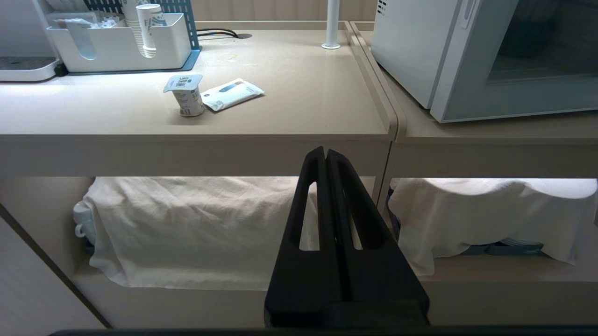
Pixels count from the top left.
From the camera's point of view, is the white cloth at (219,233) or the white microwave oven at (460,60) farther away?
The white cloth
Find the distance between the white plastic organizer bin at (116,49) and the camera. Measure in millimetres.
~718 millimetres
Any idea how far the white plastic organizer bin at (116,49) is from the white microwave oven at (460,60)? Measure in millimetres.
~737 millimetres
